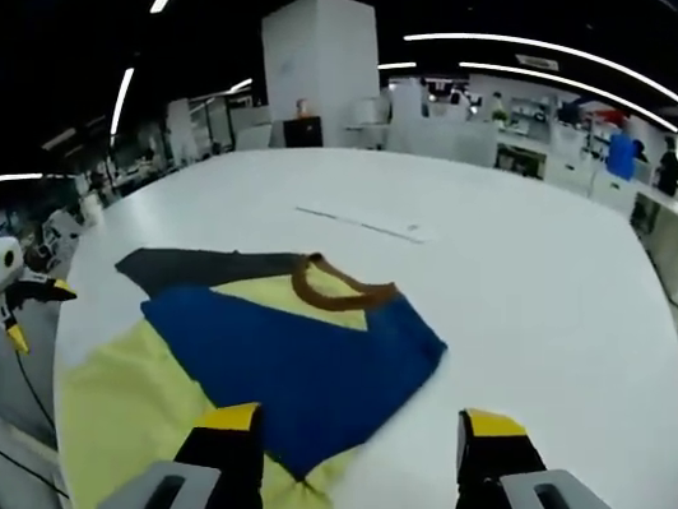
> Where along the depth axis is pixel (439, 153), counting from the camera, in centimeters? Just the number.
93.6
> how much further back is pixel (159, 129) compared to pixel (468, 243)
In centimeters, please. Just the number.
370.3
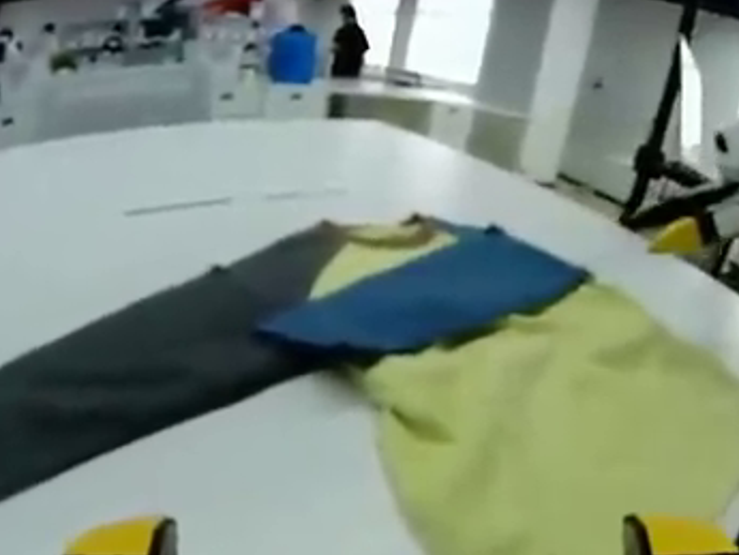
> Where along the depth axis is pixel (78, 268), counting from the camera, in centimeters? Just the number.
34.6
> how much further back is pixel (695, 41) compared to pixel (386, 155)
In centimeters, please. Just the number.
237.1
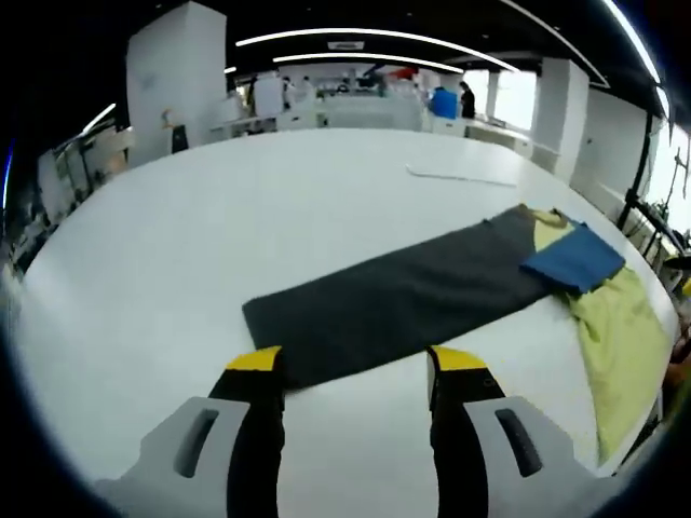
> Where along the depth axis is pixel (239, 235), counting from the camera, in centimeters? Just the number.
26.4
